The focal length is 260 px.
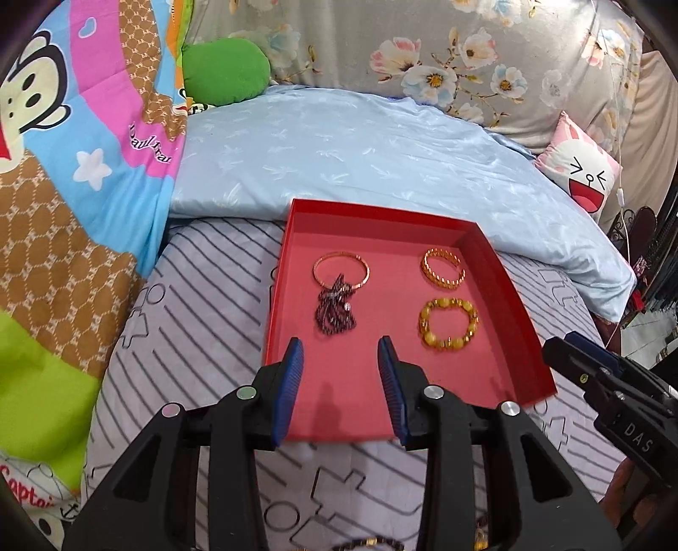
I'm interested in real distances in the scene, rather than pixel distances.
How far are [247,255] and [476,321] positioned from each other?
26.1 centimetres

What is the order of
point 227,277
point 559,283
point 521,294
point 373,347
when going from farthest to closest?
point 559,283, point 521,294, point 227,277, point 373,347

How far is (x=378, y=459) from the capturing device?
157 millimetres

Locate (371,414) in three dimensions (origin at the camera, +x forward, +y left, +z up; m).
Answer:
(0.182, -0.026, -0.109)

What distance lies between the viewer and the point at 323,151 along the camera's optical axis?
0.407m

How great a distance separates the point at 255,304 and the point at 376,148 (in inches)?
15.18

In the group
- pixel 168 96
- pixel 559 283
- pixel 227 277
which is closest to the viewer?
pixel 227 277

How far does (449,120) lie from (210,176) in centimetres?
87.0

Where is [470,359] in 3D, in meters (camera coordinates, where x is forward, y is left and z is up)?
(0.224, -0.130, -0.082)

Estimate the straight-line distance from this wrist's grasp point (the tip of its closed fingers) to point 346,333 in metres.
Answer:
0.101

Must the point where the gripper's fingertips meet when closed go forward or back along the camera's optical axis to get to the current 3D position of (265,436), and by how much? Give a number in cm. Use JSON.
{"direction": "back", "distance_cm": 6.8}

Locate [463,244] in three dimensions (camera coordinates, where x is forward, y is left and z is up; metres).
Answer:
(0.327, -0.170, 0.043)

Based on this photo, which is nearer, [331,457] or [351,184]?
[331,457]

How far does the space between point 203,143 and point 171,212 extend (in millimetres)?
191

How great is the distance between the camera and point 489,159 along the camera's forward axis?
0.614m

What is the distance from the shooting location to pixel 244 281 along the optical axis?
0.836ft

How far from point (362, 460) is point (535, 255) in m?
0.402

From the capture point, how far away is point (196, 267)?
0.255 meters

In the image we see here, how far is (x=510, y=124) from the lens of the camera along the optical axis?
80.2 cm

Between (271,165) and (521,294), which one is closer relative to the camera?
(521,294)

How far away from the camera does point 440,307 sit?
264 mm

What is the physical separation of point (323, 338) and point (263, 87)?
0.893 metres

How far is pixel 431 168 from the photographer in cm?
44.0

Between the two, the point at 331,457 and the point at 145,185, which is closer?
the point at 331,457

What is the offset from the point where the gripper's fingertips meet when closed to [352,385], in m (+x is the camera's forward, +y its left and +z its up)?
(0.067, -0.011, -0.054)

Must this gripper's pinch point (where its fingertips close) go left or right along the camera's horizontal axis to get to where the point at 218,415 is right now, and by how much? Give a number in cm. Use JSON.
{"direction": "left", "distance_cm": 3.5}

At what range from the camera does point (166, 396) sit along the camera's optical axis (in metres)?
0.161
